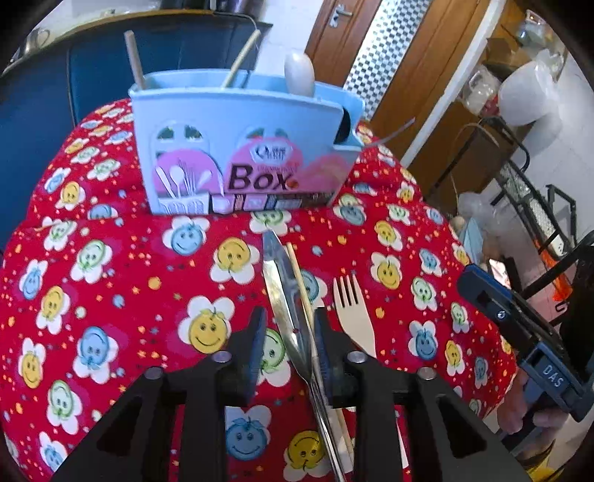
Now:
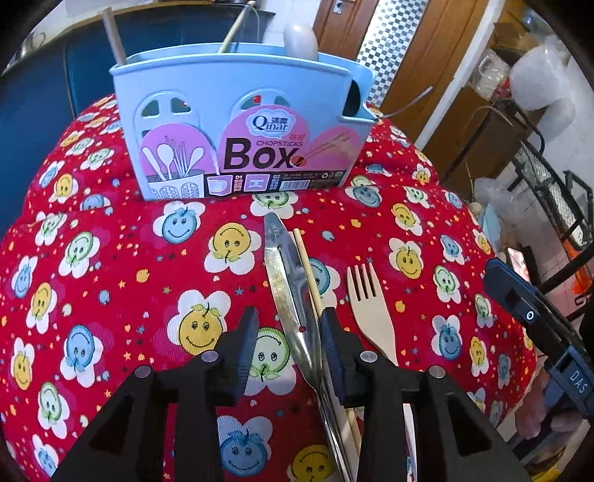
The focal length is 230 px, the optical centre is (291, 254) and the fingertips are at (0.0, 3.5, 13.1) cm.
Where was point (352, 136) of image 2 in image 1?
[341, 163]
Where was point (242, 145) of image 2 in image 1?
[245, 170]
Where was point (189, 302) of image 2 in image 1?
[198, 307]
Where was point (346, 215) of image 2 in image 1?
[333, 232]
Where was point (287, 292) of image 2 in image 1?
[282, 299]
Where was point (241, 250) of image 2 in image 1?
[243, 262]
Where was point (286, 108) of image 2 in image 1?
[285, 139]
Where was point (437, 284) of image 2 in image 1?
[414, 293]
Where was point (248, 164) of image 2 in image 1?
[249, 186]
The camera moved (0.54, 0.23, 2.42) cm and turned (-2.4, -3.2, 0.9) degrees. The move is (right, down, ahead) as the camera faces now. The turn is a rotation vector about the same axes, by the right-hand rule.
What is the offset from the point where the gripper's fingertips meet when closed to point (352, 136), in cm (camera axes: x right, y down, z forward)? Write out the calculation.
In image 1: (341, 163)
Lens distortion: too large to triangulate
Estimated depth ≈ 15.6 cm
Right of the camera ≈ 4.6 cm
Down from the camera ≈ -9.1 cm
Offset = (right, down, depth) − fingertips = (4.6, -9.1, 15.6) − (0.0, 3.5, 13.1) = (4.6, -12.6, 2.5) cm
Between the fingers? no
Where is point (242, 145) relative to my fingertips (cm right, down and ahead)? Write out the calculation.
In image 1: (245, 170)
Lens distortion: too large to triangulate
Estimated depth ≈ 13.4 cm
Right of the camera ≈ -3.2 cm
Down from the camera ≈ -7.0 cm
Offset = (right, down, depth) − fingertips = (-3.2, -7.0, 13.4) − (0.0, 3.5, 13.1) = (-3.2, -10.5, 0.3) cm
Between the fingers? no
